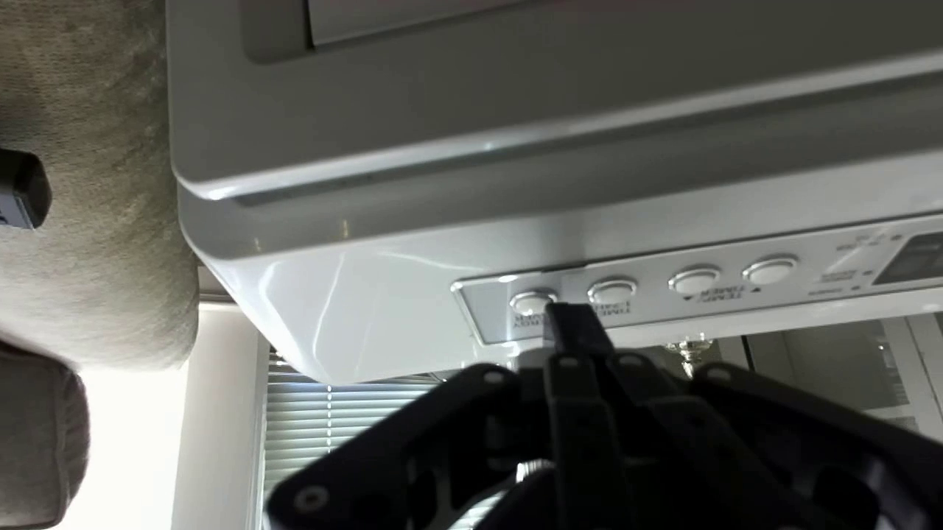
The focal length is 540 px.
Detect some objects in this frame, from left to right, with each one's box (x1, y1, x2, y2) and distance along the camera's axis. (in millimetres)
1. dark gray cushion: [0, 345, 89, 529], 642 mm
2. dark gray cushion: [0, 0, 197, 368], 479 mm
3. white window blind: [264, 353, 497, 530], 1145 mm

